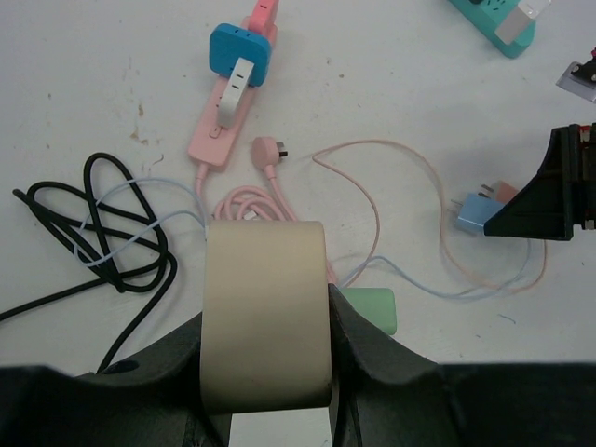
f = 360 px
Operator: how long is the thing, the beige block at 265,269
In centimeters, please. Reply in plain English.
Robot: around 5.1 centimetres
Operator: Planning a pinch grasp: is the beige block at 265,269 narrower than the 4.6 centimetres finger gap? Yes or no?
Robot: yes
Operator: From where the camera stands, is the beige block at 265,269 or the pink power strip at 223,125 closer? Reply in plain English.
Robot: Looks like the beige block.
Operator: Estimate the real-world distance between the pink power strip at 223,125 and the white plug at 235,89. In centimeters, please. Reply in plain English.
Robot: Just about 4.7 centimetres.
